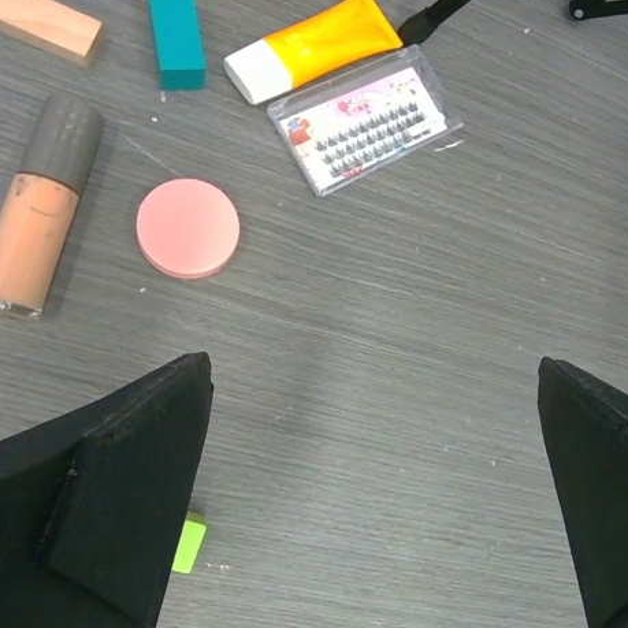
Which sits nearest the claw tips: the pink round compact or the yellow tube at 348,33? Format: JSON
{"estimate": "pink round compact"}
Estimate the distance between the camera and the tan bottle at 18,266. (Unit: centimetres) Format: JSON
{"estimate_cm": 28.4}
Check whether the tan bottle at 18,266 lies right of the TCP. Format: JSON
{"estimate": false}
